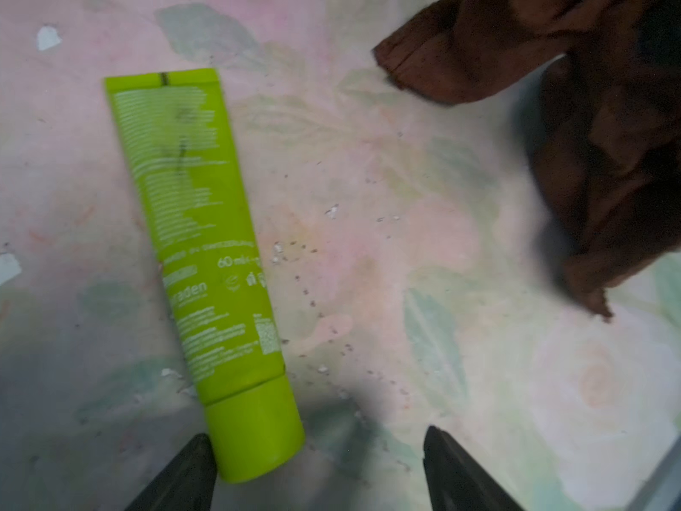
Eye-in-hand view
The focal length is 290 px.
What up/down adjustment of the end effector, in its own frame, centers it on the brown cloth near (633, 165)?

The TCP, moving up or down in the tool frame to center on the brown cloth near (633, 165), needs to go 2.8 inches up.

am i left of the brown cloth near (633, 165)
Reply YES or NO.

YES.

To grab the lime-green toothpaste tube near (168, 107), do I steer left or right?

Pretty sure it's left.

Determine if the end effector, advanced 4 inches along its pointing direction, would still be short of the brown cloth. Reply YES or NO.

NO.

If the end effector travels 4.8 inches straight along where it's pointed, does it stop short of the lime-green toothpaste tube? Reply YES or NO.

NO.

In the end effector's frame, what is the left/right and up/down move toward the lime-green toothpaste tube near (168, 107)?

The gripper should go 2.2 inches to the left and 3.6 inches up.

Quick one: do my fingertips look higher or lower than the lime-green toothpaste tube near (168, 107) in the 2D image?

The fingertips are lower in the 2D image.

